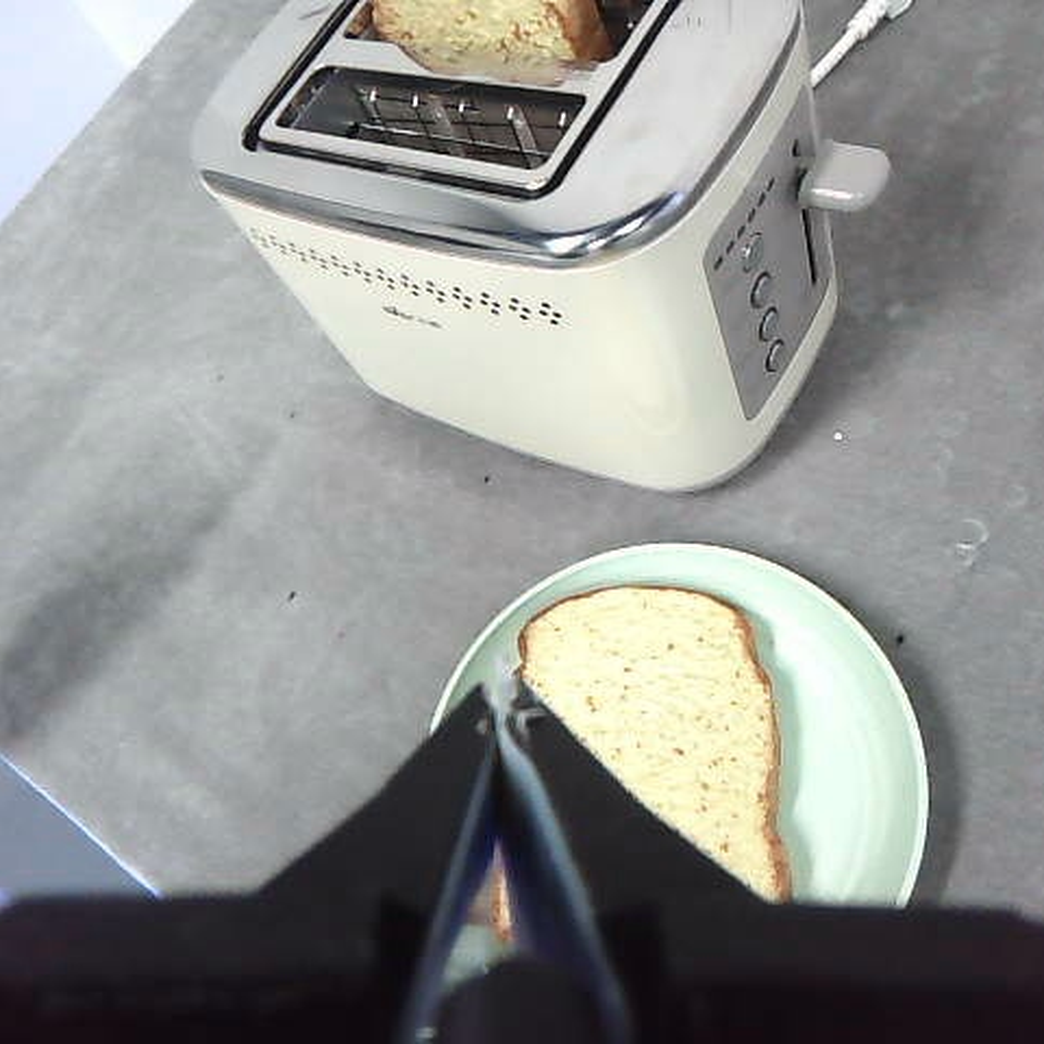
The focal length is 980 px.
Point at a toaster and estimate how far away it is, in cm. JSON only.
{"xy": [575, 262], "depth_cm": 32.8}
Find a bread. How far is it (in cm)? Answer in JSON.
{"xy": [449, 33], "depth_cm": 40.7}
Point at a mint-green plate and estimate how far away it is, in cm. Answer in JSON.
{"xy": [855, 781], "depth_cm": 37.9}
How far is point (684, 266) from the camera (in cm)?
33.7
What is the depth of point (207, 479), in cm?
59.5
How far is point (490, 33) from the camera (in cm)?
39.6
